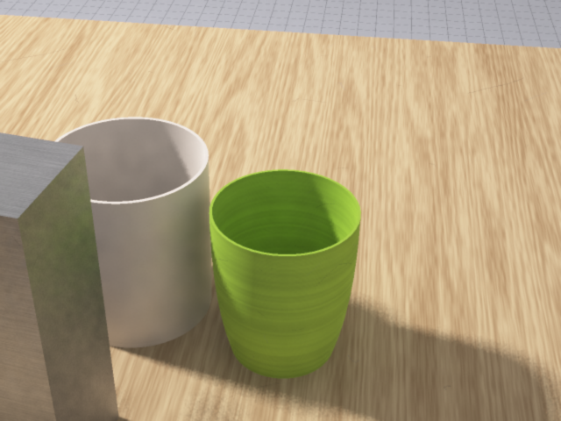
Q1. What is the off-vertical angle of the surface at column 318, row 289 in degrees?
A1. Approximately 2°

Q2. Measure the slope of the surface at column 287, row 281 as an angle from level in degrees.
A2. Approximately 89°

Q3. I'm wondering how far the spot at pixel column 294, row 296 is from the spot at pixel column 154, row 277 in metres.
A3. Approximately 0.068 meters

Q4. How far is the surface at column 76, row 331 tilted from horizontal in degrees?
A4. Approximately 90°

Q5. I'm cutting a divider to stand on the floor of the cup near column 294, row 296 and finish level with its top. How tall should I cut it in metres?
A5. Approximately 0.071 meters

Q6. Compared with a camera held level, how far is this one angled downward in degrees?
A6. Approximately 35°

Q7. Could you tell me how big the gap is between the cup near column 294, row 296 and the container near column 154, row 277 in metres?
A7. Approximately 0.009 meters

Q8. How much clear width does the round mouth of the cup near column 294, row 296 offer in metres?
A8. Approximately 0.061 meters

